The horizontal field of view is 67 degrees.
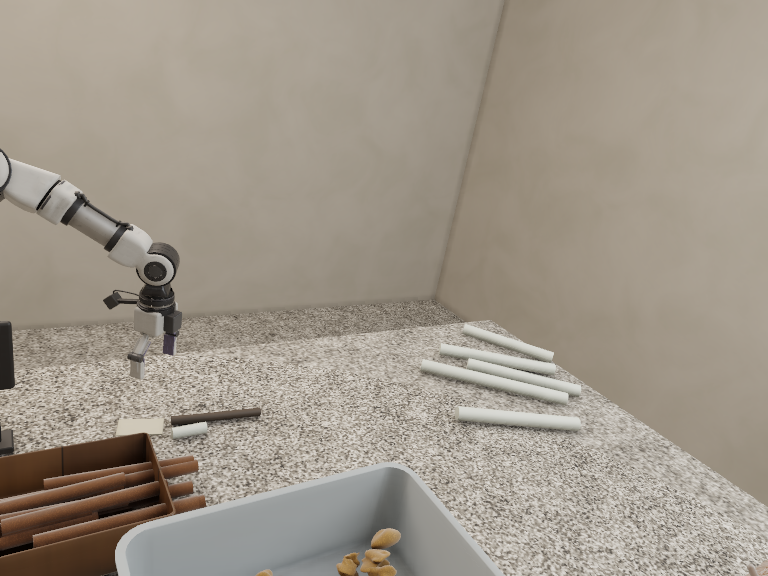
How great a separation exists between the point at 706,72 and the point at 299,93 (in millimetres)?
2001

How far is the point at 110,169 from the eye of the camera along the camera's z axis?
282.5 cm

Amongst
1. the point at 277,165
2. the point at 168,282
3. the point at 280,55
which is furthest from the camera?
the point at 277,165

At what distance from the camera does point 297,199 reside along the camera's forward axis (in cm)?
341.9

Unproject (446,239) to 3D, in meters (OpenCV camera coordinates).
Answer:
(0.452, -0.350, 4.169)

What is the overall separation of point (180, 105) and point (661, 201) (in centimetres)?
241.6

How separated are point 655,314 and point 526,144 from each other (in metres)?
1.29

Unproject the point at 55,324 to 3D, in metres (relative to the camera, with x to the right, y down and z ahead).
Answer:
(-1.700, 0.189, 2.987)

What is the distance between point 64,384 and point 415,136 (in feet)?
9.20

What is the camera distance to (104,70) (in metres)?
2.64

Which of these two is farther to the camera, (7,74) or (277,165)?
(277,165)

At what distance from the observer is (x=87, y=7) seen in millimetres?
2516

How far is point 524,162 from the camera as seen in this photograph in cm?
353.5

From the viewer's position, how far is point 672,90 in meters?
2.74

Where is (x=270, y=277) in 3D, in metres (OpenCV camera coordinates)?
(-0.696, -0.064, 3.538)

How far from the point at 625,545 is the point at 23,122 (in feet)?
9.22

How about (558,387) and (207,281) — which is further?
(207,281)

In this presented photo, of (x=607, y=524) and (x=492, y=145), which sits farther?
(x=492, y=145)

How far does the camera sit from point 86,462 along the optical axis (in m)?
1.03

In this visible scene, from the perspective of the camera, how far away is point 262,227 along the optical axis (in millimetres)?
3375

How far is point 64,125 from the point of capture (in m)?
2.65

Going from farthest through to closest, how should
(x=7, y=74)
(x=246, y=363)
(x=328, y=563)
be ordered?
(x=7, y=74) → (x=246, y=363) → (x=328, y=563)

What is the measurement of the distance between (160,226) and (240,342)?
2.472ft
